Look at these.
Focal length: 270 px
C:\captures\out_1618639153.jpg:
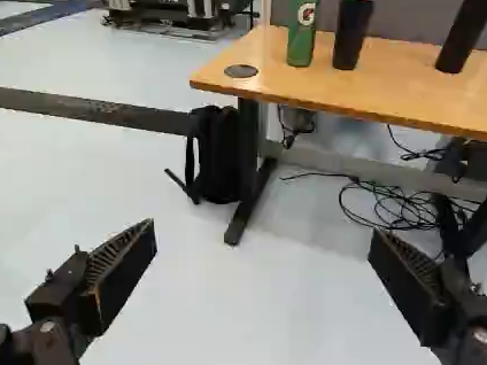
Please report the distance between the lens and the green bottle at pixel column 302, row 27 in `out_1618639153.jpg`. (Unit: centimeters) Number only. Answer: 68.5
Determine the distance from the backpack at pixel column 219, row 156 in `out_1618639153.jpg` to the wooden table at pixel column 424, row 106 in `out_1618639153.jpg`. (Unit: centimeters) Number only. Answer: 80.0
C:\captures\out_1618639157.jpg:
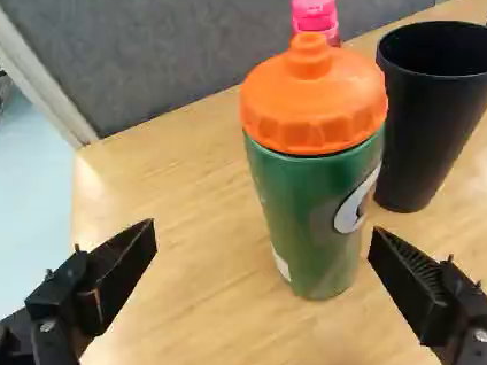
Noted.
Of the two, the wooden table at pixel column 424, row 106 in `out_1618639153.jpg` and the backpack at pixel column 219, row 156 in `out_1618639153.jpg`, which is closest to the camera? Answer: wooden table
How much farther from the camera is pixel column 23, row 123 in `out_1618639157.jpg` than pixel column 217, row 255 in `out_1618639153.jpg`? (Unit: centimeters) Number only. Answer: 103.7
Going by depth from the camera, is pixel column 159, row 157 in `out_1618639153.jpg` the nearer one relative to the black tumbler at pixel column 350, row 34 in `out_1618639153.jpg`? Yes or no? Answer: No
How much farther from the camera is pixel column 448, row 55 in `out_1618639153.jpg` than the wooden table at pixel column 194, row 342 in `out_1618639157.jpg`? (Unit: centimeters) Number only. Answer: 45.8
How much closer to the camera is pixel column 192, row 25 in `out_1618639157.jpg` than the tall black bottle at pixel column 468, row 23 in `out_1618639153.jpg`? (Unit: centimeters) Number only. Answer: 19.3
